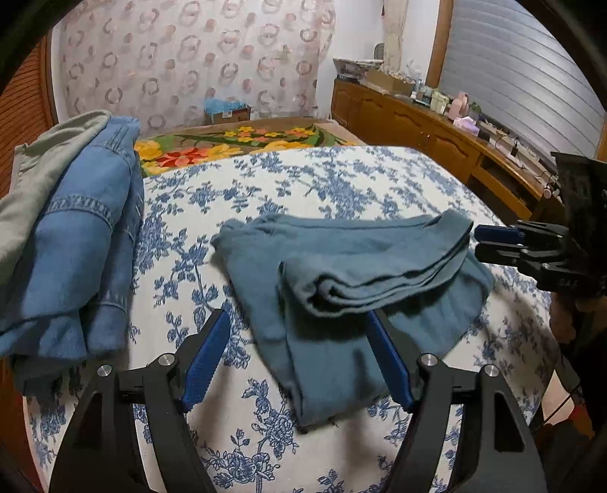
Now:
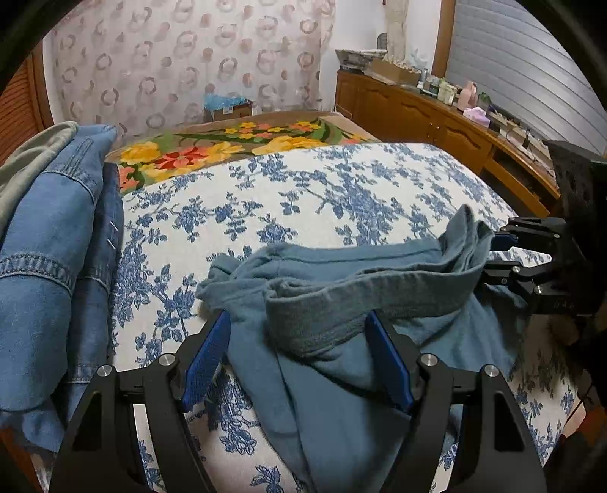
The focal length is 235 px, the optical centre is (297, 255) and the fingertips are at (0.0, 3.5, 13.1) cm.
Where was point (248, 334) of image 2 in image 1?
[249, 266]
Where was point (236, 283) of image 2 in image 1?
[242, 231]
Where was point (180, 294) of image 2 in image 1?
[195, 249]
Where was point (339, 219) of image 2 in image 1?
[322, 201]
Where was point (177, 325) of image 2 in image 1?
[191, 270]
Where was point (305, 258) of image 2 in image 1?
[295, 223]
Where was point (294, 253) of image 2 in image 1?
[287, 220]
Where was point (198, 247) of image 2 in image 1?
[210, 217]
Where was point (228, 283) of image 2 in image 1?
[235, 230]
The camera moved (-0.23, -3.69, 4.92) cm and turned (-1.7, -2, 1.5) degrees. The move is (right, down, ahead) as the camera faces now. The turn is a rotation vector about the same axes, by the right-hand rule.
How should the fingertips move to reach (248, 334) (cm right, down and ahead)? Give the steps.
Match in image 1: (249, 266)
Lens distortion: small
With the camera's turn undone = (249, 266) rotated by (1.7, 2, -1.5) degrees = (258, 260)
Parallax in y = 260 - 334 = -74 px
Pixels from centre = 260 - 255 = 5 px
Depth = (focal length * move down - pixels from centre * move ahead) / parallax = (235 * (-3.69) - 5 * 4.92) / (-74) = (-867.15 - 24.6) / (-74) = -891.75 / (-74) = 12.1 cm
Right of the camera ≈ -2.7 cm
Down from the camera ≈ 4.3 cm
Offset = (right, down, depth) - fingertips = (-2.7, 4.3, 12.1) - (0.0, 3.5, 13.1) = (-2.7, 0.8, -1.0) cm
Would closing now pinch that exact spot? maybe
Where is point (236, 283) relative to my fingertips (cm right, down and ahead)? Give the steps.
Match in image 1: (242, 231)
Lens distortion: small
With the camera's turn undone = (242, 231) rotated by (1.7, 2, -1.5) degrees = (250, 225)
Parallax in y = 225 - 283 = -58 px
Pixels from centre = 225 - 255 = -30 px
Depth = (focal length * move down - pixels from centre * move ahead) / parallax = (235 * (-3.69) - (-30) * 4.92) / (-58) = (-867.15 - (-147.6)) / (-58) = -719.55 / (-58) = 12.4 cm
Right of the camera = (x - centre x) * depth / focal length = (236 - 297) * 12.4 / 235 = -3.2 cm
Down from the camera = (y - centre y) * depth / focal length = (283 - 255) * 12.4 / 235 = 1.5 cm
Offset = (right, down, depth) - fingertips = (-3.2, 1.5, 12.4) - (0.0, 3.5, 13.1) = (-3.2, -2.0, -0.7) cm
Would closing now pinch that exact spot? no
